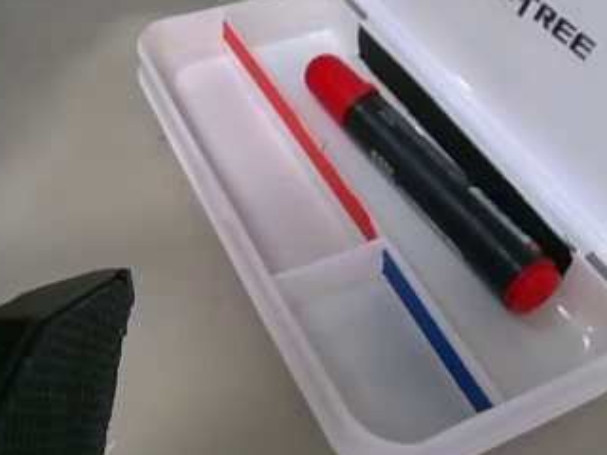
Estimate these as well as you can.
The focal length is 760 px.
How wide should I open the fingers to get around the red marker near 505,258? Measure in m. 0.019
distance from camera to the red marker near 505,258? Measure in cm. 23.7
